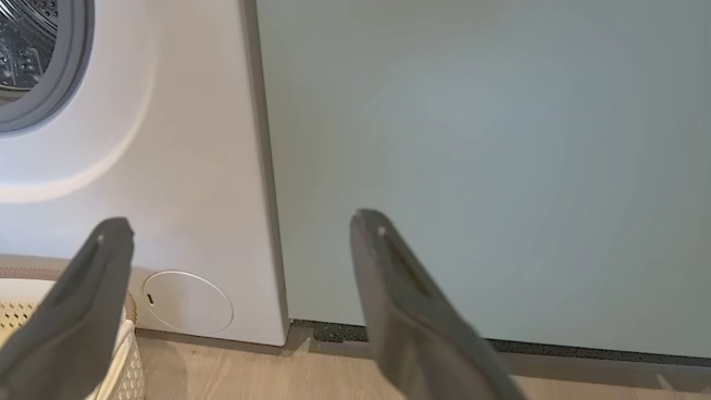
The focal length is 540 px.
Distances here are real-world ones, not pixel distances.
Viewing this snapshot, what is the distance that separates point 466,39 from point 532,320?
1.007 ft

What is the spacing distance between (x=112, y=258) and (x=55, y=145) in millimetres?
498

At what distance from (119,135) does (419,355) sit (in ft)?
1.549

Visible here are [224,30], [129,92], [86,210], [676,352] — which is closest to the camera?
[224,30]

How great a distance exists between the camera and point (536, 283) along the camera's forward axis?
0.547 metres

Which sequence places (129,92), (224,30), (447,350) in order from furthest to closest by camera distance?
(129,92)
(224,30)
(447,350)

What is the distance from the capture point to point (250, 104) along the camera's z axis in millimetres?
439

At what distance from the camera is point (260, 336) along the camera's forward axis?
0.638 metres

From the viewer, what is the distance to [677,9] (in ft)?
1.266

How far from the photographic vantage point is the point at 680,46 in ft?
1.317

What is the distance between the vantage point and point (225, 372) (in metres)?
0.645

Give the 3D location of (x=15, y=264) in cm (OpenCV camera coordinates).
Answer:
(-42.2, 8.5, 60.3)

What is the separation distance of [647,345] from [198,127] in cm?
48.3

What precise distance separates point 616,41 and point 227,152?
309 mm

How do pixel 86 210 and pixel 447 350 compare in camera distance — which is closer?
pixel 447 350

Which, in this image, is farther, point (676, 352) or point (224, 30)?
point (676, 352)

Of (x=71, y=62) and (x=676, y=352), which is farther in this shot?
(x=676, y=352)

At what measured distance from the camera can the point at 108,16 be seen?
0.412 metres

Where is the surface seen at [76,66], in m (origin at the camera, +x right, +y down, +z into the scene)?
(-0.252, -0.121, 0.441)

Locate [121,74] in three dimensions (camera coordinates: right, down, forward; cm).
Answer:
(-21.0, -11.2, 44.5)

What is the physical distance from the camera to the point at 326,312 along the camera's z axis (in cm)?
59.8

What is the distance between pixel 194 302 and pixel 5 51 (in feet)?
1.128

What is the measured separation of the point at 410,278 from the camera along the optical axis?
0.093 meters
